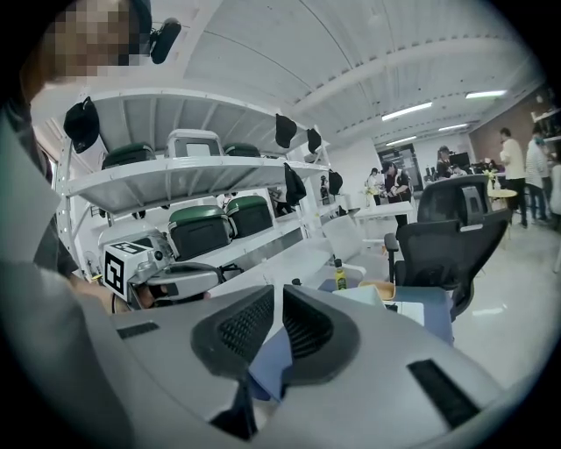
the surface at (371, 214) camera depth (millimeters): 1567
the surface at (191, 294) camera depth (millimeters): 149
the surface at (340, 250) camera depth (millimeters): 1100
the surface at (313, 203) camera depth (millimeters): 1855
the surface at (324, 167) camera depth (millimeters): 1298
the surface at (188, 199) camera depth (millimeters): 919
